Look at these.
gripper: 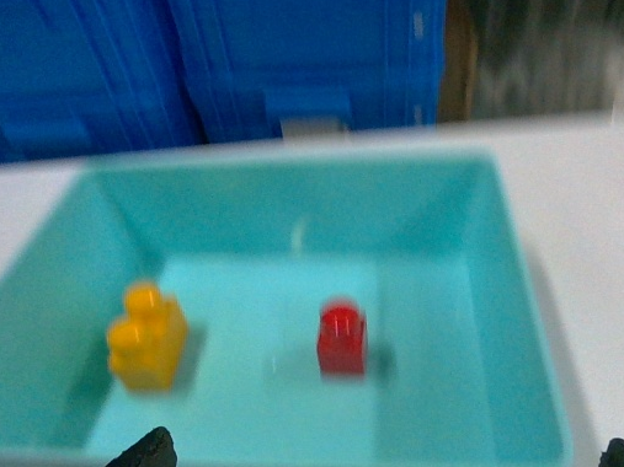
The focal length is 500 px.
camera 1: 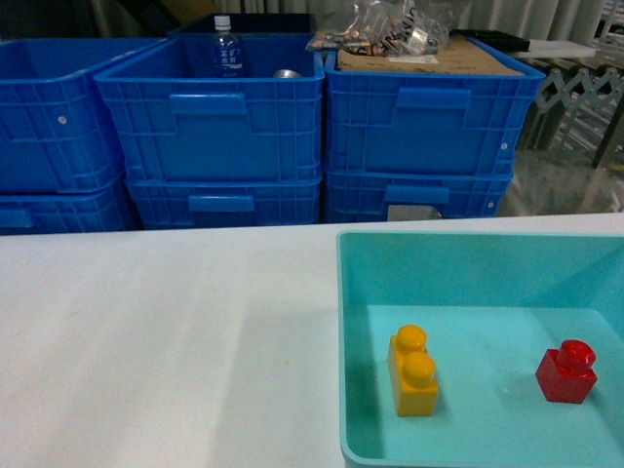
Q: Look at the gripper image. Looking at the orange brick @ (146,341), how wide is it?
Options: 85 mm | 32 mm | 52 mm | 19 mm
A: 52 mm
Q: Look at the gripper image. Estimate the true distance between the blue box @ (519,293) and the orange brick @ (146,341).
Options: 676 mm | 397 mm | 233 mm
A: 233 mm
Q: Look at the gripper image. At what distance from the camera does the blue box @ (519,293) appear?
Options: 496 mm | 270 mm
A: 270 mm
